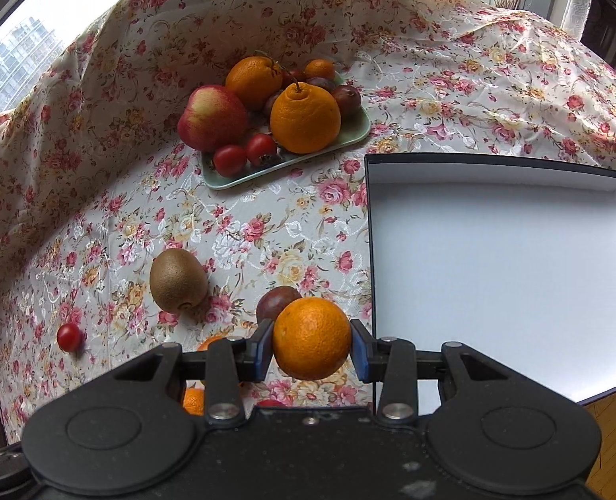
- Can you see whether the surface at (191, 176) or the surface at (535, 192) is farther from the camera?
- The surface at (191, 176)
- Which is closer to the camera if you compare the surface at (78, 268) and the surface at (386, 388)?
- The surface at (386, 388)
- depth from camera for the surface at (136, 177)
I need it in cm.
- About 33.3 centimetres
